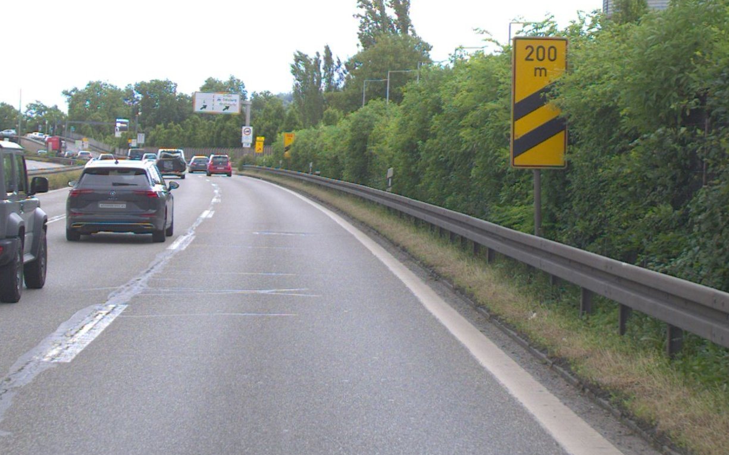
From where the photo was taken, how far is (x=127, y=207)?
1340 inches

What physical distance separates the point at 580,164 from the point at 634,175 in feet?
12.3

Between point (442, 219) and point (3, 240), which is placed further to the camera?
point (442, 219)

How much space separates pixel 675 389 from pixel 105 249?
2014cm

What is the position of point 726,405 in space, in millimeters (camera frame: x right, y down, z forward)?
(2050, 999, 11608)

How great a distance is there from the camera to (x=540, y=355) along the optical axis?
1645 cm

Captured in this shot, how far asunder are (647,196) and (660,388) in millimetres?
7097

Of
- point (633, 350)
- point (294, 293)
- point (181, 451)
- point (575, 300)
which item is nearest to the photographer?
point (181, 451)

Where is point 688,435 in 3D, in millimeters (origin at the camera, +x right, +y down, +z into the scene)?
(1698, 1083, 10739)

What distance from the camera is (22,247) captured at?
2014cm

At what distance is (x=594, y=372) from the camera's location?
1397cm

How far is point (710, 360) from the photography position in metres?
14.4

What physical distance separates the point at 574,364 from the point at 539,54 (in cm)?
893

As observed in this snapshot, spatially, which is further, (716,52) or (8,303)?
(8,303)

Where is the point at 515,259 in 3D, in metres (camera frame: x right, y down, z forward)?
(1.92, 0.40, 26.09)

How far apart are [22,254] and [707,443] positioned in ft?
36.1

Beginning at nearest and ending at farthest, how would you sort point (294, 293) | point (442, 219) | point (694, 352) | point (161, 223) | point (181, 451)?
point (181, 451) → point (694, 352) → point (294, 293) → point (161, 223) → point (442, 219)

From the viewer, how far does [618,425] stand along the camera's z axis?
12.1 metres

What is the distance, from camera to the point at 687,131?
17827mm

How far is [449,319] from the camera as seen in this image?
65.6 feet

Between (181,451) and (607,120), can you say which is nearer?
(181,451)

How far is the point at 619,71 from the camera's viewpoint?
66.9 ft

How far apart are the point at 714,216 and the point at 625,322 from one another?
3.63 feet
